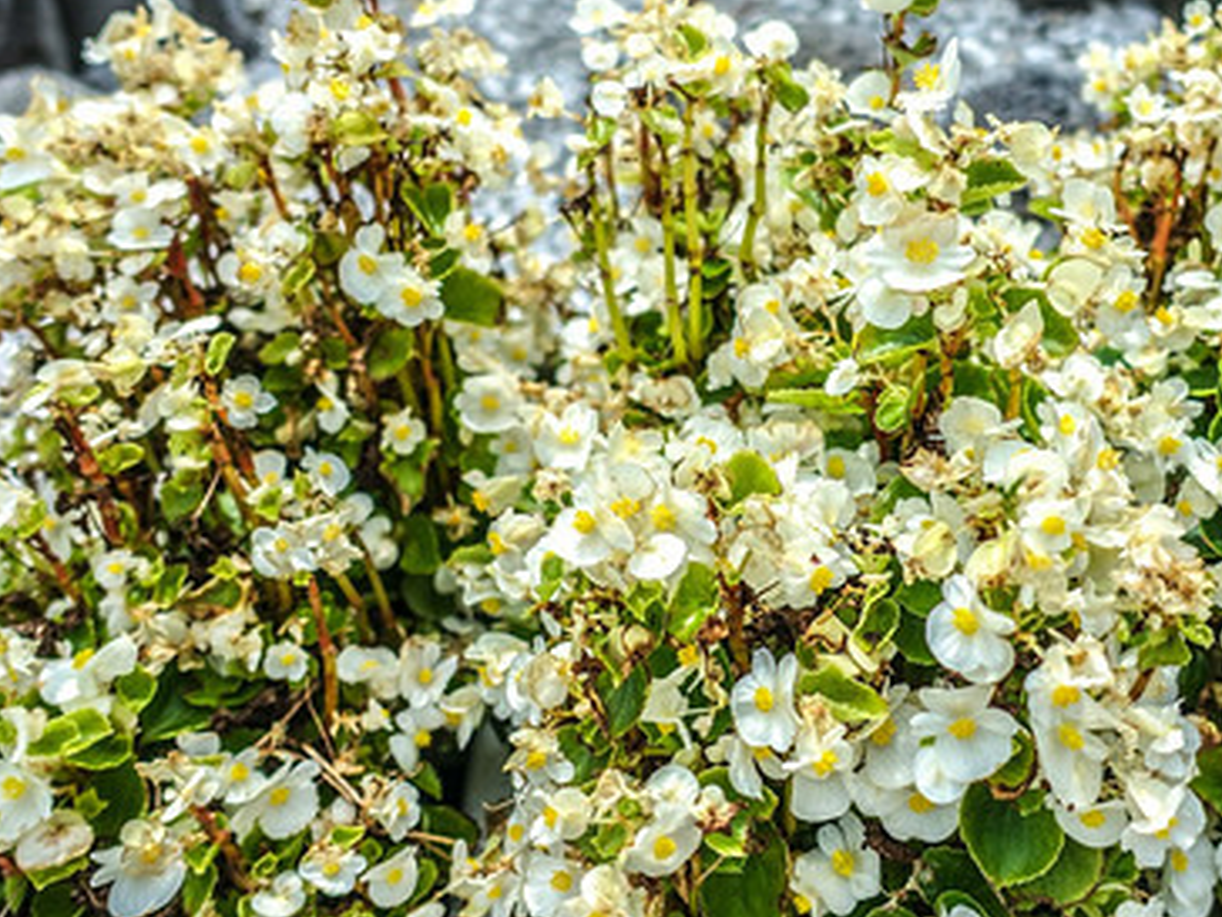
What gripper opening do I need for the green stem at [693, 250] (centimeters)? Number only. 0.6
What's the z-distance of the white flower at [958, 740] from the camera (centimeters)? Number only. 57.5
With the gripper opened to 6 cm, will the white flower at [958, 740] fit between the fingers? Yes.
For a two-finger grasp, how wide is the green leaf at [1008, 838] (centimeters)? Number only. 3.3
Which is the more distant of the green stem at [693, 250] and the green leaf at [1008, 838]? green stem
